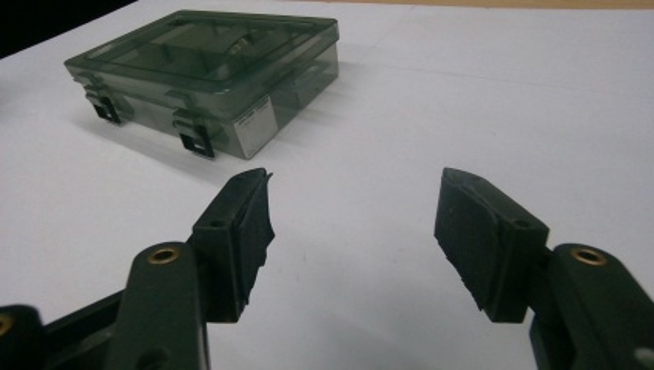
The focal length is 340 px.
Say the depth of the small pale label at pixel (255, 121). I need it in centimeters. Return JSON. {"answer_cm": 21.9}
Based on this photo, what's the distance between point (597, 131) and point (378, 173) (centimeters)? Return JSON. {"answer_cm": 13.8}
Identify the one closer to the camera: point (241, 341) or point (77, 139). Return JSON. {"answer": "point (241, 341)"}
Estimate depth: point (378, 173). I need it in centimeters. Return JSON. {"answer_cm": 20.4}
How distant is point (77, 139) from the small pale label at pixel (255, 121) (centimeters)? Return JSON. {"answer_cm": 17.6}
Which is farther out, point (514, 23) or point (387, 190)? Return JSON. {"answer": "point (514, 23)"}
Please compare point (597, 131) and point (594, 307) and say which is nearer to the camera. Return JSON. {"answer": "point (594, 307)"}
How far is point (241, 341) away from point (514, 23) (centimeters)? Return JSON. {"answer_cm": 36.4}
